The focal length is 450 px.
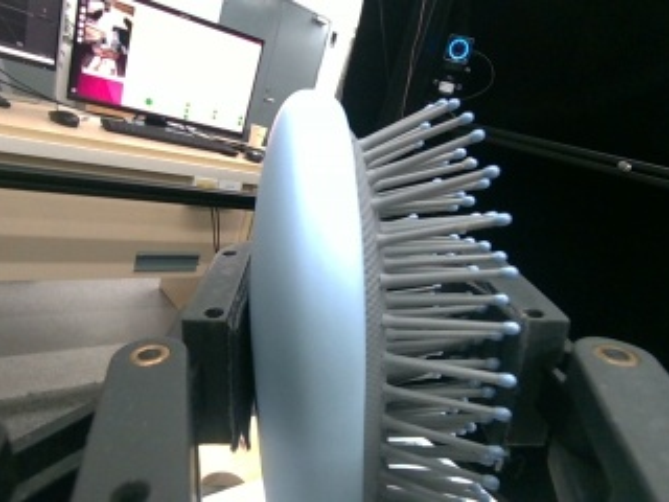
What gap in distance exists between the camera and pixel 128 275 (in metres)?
1.358

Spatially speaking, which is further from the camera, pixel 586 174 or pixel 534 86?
pixel 534 86

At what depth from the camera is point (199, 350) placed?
0.265 feet

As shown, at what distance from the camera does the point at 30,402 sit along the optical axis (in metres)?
1.183

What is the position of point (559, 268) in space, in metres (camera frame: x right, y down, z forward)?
(0.559, 0.044, 1.166)

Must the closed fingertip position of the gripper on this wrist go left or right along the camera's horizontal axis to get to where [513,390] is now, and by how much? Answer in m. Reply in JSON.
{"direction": "right", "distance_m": 0.029}

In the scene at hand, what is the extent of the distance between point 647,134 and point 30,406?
65.26 inches

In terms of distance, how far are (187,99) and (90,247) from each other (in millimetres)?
630

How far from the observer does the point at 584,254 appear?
1.121 meters

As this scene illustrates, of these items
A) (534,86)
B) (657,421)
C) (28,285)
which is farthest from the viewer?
(28,285)

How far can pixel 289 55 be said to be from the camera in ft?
16.328

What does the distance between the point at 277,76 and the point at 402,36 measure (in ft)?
13.099

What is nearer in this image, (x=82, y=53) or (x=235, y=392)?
(x=235, y=392)

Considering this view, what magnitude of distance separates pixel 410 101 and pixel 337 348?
53.64 inches

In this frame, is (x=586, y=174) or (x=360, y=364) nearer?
(x=360, y=364)

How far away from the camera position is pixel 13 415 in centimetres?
112.7

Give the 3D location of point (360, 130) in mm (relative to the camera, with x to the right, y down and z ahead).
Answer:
(77, -363, 1373)

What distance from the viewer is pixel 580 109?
3.712 ft

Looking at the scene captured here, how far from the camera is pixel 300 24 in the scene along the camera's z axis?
16.131 ft

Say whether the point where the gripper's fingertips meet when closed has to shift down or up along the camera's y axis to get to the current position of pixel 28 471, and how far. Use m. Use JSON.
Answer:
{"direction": "down", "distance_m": 0.026}

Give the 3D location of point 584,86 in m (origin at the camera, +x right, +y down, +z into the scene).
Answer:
(0.602, -0.398, 1.129)

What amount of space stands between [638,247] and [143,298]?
172.7 centimetres

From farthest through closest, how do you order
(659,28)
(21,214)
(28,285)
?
(28,285), (21,214), (659,28)

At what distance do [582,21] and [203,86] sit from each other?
114.8 cm

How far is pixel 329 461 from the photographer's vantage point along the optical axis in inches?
2.87

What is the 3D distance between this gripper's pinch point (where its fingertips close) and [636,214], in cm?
113.4

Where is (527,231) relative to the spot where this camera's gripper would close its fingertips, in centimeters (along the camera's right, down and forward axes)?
(50.4, -5.9, 111.2)
